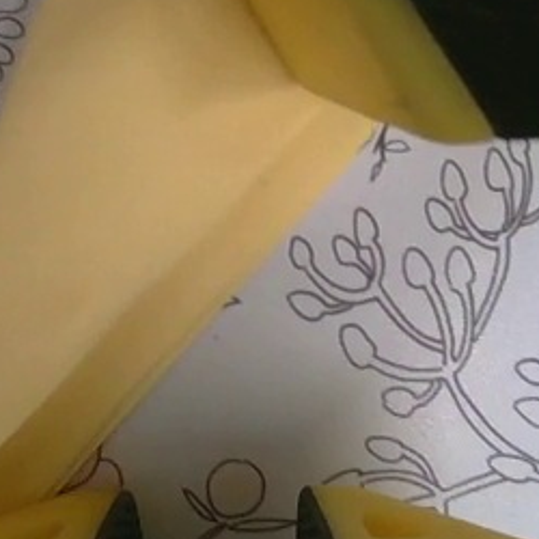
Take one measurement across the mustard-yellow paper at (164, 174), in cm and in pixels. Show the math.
Real size ~ 3.4 cm
Edge pixels: (2, 114), (291, 221)
Apparent size = sqrt((291 - 2)**2 + (221 - 114)**2) = 308 px
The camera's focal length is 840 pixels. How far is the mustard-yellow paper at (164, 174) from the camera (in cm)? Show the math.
Distance = focal length * real size / apparent size = 840 * 3.4 / 308 = 9.3 cm
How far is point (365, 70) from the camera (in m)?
0.065
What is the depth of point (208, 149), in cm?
9.0
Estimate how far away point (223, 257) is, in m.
0.093
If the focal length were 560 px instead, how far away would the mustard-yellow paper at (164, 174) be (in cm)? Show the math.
Distance = focal length * real size / apparent size = 560 * 3.4 / 308 = 6.2 cm
